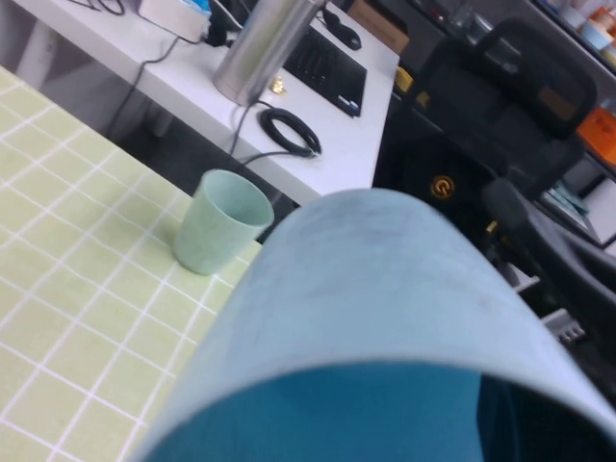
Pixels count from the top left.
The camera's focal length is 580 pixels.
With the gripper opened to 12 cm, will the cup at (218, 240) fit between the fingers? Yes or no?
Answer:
Yes.
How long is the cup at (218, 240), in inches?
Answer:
4.5 in.
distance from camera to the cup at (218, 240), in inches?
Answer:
23.9 in.
